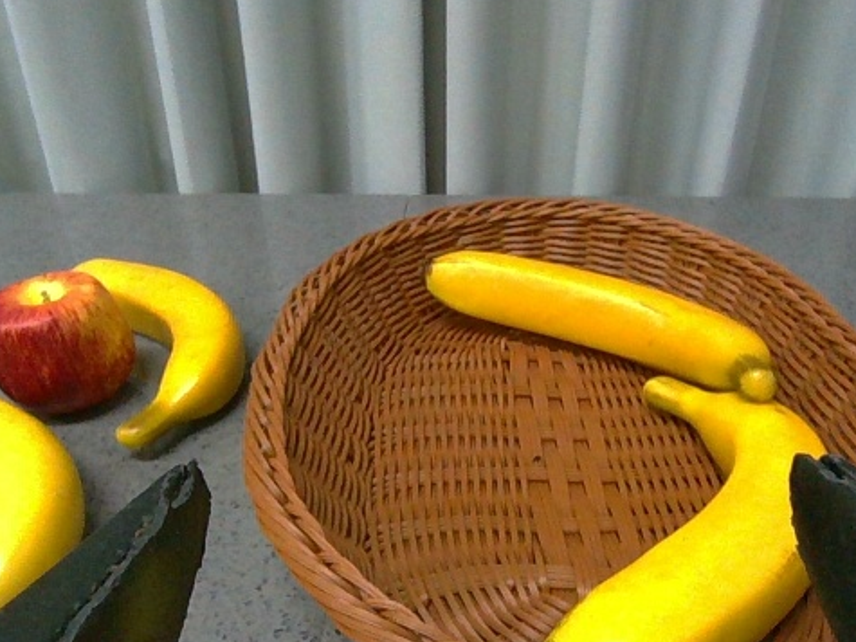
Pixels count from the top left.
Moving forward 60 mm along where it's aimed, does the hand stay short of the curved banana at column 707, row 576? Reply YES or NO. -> YES
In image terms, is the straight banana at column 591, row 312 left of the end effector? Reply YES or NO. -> NO
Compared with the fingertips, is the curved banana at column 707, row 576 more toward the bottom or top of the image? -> bottom
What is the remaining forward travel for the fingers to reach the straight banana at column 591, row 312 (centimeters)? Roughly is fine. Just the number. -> 25
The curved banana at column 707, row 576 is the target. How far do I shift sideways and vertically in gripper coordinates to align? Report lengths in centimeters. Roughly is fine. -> 8 right, 11 down
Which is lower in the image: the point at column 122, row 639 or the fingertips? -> the point at column 122, row 639
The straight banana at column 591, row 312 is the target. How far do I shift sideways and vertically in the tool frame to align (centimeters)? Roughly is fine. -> 8 right, 11 down
